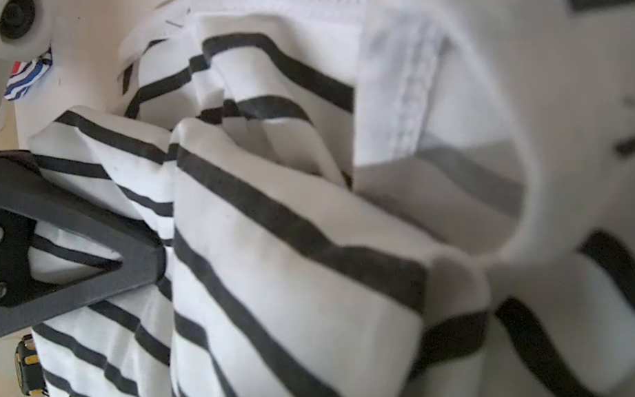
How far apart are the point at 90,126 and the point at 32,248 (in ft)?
0.197

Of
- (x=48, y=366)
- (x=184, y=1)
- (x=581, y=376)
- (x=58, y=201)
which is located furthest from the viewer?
(x=48, y=366)

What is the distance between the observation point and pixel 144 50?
17.5cm

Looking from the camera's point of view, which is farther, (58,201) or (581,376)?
(58,201)

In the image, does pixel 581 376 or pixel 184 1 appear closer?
pixel 581 376

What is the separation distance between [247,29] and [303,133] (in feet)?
0.122

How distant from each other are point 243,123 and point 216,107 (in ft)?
0.071

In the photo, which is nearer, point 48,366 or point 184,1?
point 184,1

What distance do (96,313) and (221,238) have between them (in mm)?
122

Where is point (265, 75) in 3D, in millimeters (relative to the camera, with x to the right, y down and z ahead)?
(-12, -26, 107)

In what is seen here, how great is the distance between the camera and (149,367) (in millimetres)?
149

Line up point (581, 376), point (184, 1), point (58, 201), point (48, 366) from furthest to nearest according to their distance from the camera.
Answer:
point (48, 366), point (58, 201), point (184, 1), point (581, 376)

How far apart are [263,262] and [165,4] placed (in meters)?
0.122

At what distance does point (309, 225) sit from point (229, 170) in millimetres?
26

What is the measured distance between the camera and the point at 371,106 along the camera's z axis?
0.074 meters

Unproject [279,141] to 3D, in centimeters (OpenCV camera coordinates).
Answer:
(-0.8, -1.1, 10.0)

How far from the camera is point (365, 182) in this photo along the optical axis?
0.079 metres

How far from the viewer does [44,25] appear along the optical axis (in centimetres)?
19.3

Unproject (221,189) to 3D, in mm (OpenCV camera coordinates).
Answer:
(-18, -2, 88)

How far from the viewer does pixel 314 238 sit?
0.225ft

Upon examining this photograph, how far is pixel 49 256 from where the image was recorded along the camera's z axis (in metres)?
0.184

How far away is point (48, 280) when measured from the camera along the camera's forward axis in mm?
187

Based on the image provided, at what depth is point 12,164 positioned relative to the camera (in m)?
0.184
